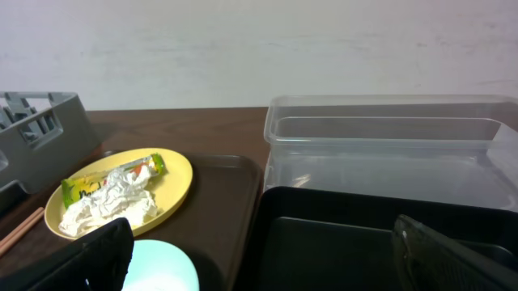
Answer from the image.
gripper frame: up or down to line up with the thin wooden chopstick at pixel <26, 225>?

down

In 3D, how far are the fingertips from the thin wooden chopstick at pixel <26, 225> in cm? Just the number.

37.1

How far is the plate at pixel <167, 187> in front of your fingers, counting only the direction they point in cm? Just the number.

24.3

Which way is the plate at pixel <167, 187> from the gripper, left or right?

left

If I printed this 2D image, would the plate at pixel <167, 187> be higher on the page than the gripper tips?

yes

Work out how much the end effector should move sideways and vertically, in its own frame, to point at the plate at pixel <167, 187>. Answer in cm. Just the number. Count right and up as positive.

-12.9, -14.1

